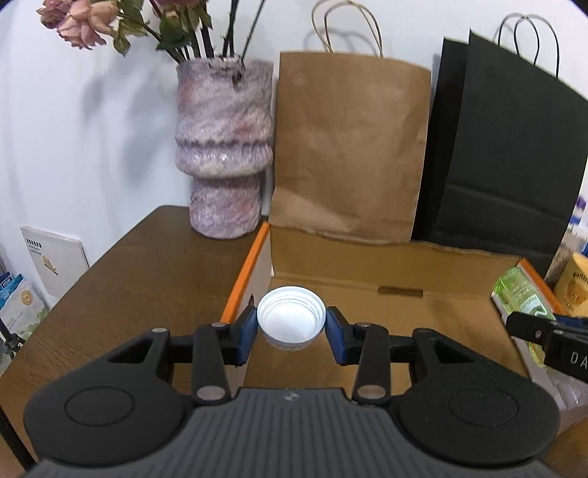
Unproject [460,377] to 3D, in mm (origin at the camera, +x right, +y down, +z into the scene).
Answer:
(46, 36, 58)

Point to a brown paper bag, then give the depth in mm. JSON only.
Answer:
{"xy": [349, 147], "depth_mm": 328}

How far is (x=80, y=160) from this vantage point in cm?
46.9

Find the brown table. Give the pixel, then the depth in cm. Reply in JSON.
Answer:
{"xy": [147, 279], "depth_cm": 29.1}

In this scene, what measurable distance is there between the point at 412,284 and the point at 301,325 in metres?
0.207

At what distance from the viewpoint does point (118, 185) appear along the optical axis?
19.23 inches

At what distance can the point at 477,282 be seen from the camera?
0.941 feet

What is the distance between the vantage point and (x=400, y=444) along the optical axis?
4.0cm

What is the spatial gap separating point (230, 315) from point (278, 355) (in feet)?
0.271

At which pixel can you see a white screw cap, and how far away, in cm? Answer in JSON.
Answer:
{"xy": [291, 319], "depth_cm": 14.8}

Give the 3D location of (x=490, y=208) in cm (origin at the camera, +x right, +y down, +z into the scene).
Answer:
(25.7, -4.8, 28.6)

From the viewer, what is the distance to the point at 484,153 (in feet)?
0.844

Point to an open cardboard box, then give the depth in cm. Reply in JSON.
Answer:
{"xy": [423, 316], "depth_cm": 27.2}

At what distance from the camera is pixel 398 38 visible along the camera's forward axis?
0.288 meters

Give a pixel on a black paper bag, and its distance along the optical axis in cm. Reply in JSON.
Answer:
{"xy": [504, 166], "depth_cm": 25.7}

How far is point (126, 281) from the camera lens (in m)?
0.283

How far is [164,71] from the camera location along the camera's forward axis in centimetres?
36.0

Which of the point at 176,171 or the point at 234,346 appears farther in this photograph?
the point at 176,171

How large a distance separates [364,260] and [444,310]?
0.386 feet

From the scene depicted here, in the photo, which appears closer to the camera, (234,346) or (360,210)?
(234,346)

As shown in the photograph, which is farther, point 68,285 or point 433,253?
point 68,285

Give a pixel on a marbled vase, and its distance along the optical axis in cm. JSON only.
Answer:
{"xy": [224, 147], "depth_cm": 29.8}
